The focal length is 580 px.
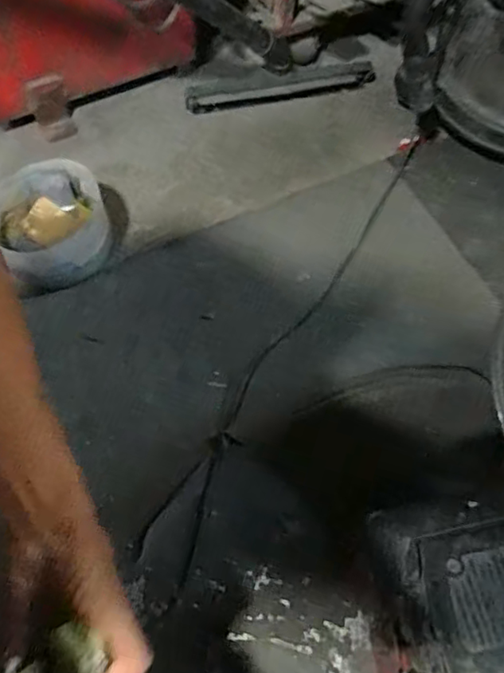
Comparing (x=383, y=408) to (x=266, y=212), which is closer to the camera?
(x=383, y=408)

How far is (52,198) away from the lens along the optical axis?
77.6 cm

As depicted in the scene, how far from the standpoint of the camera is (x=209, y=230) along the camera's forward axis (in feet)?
2.723

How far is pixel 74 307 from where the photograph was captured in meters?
0.747

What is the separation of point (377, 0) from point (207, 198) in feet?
1.273

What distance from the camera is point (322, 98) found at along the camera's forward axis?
94.3cm

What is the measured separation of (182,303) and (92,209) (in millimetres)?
188

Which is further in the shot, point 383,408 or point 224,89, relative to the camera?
point 224,89

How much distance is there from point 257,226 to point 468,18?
382 mm

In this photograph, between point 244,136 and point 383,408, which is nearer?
point 383,408

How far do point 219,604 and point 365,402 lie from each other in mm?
279

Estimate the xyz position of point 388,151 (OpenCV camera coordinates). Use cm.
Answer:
(20.5, -27.9, 88.6)

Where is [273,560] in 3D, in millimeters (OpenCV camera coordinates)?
(23, 237, 615)

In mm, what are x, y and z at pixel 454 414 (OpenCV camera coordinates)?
(237, 91, 691)

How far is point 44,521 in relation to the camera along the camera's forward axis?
378mm

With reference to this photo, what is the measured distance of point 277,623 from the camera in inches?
23.13

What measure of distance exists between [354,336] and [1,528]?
0.462m

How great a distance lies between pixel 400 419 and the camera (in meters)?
0.689

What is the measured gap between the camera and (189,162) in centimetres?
90.0

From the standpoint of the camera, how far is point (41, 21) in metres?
0.782

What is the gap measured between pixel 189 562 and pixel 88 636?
269 millimetres
